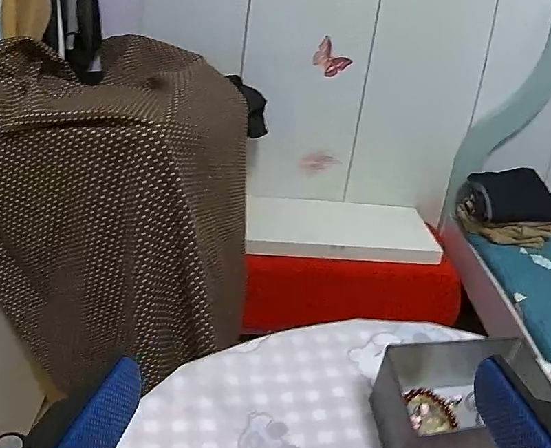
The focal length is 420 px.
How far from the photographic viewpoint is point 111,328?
74.7cm

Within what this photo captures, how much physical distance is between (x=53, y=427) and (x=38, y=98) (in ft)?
2.40

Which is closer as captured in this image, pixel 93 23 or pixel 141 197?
pixel 141 197

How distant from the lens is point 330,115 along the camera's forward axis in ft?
4.43

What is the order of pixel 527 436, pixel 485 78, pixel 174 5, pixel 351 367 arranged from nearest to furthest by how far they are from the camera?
1. pixel 527 436
2. pixel 351 367
3. pixel 174 5
4. pixel 485 78

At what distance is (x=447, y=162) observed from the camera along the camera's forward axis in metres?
1.41

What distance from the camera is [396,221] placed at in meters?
1.37

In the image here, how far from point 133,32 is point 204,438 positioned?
3.962 ft

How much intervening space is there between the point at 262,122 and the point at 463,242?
29.82 inches

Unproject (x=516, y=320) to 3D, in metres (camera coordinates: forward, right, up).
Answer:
(0.939, 0.615, -0.245)

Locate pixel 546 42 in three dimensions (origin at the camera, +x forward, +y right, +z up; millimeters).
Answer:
(1169, 940, 658)

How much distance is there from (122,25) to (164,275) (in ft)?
2.91

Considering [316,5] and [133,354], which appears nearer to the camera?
[133,354]

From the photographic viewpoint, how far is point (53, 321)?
796 mm

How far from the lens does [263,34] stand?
1.23 m

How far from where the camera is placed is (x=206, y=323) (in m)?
0.72

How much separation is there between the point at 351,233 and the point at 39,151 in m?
0.93

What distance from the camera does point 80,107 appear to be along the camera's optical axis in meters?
0.63

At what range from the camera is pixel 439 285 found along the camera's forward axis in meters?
1.23

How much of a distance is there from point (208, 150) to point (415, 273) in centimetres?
75.1

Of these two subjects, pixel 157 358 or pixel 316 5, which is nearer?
pixel 157 358

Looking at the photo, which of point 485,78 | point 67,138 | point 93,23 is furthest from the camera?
point 485,78

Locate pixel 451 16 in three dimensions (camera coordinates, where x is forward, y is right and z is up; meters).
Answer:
(1.167, 0.556, 0.682)
